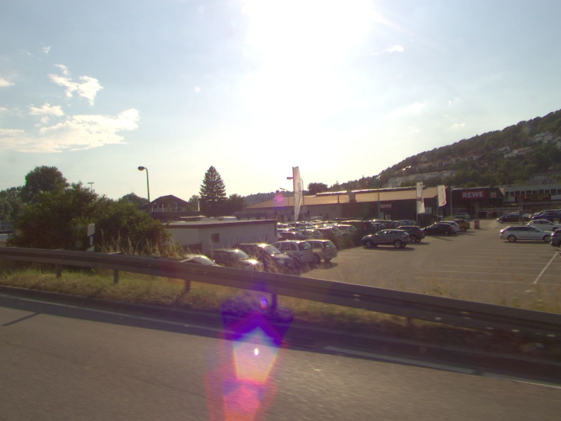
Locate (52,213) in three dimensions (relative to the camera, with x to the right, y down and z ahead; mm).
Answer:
(-7680, 95, 13765)

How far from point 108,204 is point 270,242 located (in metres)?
16.5

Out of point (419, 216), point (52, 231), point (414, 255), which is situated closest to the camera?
point (52, 231)

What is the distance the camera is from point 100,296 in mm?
7460

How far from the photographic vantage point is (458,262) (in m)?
27.0

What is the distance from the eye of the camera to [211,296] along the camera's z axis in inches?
274

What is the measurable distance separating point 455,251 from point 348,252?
27.9ft

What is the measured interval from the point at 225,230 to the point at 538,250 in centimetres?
2428

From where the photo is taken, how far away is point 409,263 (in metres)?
27.1

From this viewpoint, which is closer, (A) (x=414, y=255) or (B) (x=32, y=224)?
(B) (x=32, y=224)

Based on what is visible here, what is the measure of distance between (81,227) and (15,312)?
21.1 ft

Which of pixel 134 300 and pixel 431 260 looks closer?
pixel 134 300

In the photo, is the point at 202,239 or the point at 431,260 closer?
the point at 202,239

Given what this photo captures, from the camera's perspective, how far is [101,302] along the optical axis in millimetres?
7209

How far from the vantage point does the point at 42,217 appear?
44.7ft

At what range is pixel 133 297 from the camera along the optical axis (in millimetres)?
7215

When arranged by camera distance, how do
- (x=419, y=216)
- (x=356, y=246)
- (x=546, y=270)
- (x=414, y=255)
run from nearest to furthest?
(x=546, y=270) < (x=414, y=255) < (x=356, y=246) < (x=419, y=216)

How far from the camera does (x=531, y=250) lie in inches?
1296

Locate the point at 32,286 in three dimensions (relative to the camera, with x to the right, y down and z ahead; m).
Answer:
(-5.31, 1.56, 8.70)

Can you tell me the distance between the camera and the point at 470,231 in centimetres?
6256

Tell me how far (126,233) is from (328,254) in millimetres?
15449

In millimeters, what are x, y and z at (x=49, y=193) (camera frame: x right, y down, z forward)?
(-8142, -562, 14375)

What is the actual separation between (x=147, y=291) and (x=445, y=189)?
62458 millimetres
